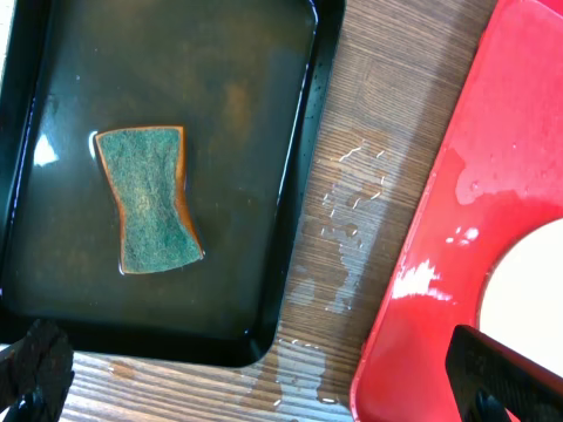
What's the range from the camera to point (41, 34)? Answer: 8.9 in.
How far away does point (309, 100) sit from the point where this was shot? Answer: 10.9 in.
Depth ordering question: point (458, 247) in front of point (114, 21) relative to the camera? Reply YES or NO. Answer: NO.
